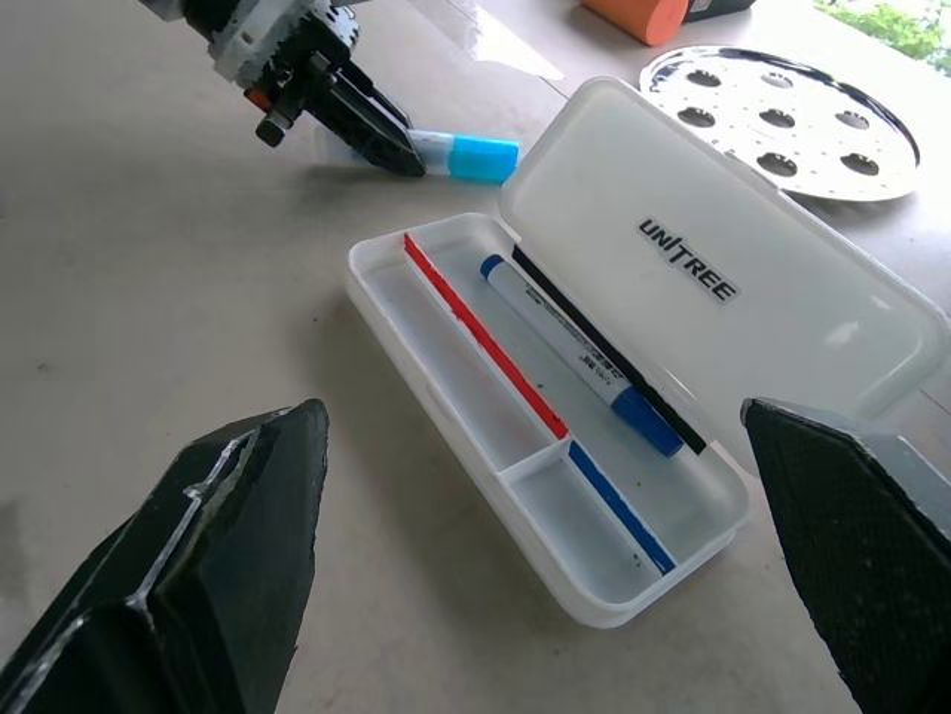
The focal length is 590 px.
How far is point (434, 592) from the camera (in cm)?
19.9
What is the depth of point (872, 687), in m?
0.070
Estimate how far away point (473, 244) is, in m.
0.307
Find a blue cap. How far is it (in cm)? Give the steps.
Location: (477, 159)
Opposite edges: (481, 180), (485, 138)
Size in the image = √((485 − 481)² + (180 − 138)²) = 42 px
Physical size ≈ 2.3 cm
Depth = focal length × physical size ÷ size in the image = 590 × 2.3 ÷ 42 = 32.3 cm
